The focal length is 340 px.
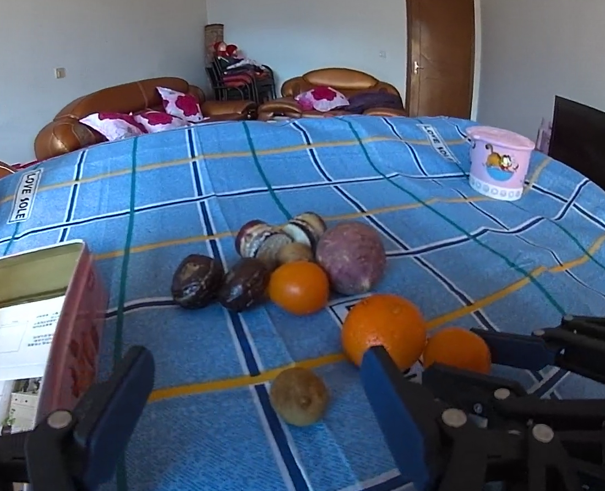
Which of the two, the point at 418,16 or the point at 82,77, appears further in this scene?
the point at 418,16

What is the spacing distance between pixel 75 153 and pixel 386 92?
366.3cm

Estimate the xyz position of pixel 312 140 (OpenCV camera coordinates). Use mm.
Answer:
(16, -146, 453)

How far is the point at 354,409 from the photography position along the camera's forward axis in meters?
0.151

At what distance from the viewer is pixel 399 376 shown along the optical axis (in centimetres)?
8.9

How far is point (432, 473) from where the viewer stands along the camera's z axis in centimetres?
5.8

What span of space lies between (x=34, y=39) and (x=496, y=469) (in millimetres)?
3000

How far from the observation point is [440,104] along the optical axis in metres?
3.820

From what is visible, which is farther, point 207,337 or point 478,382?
point 207,337

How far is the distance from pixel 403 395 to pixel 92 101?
2.892 metres

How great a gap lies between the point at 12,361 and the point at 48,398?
103 millimetres

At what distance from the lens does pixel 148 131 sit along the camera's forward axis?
220.1 centimetres

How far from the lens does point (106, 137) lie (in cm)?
195.9

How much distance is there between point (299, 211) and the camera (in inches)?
13.47

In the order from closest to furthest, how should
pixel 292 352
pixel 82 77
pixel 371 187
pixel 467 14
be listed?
pixel 292 352
pixel 371 187
pixel 82 77
pixel 467 14

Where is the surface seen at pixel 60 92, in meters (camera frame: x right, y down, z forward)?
(-1.875, -1.280, 1.970)

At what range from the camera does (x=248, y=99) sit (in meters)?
3.669
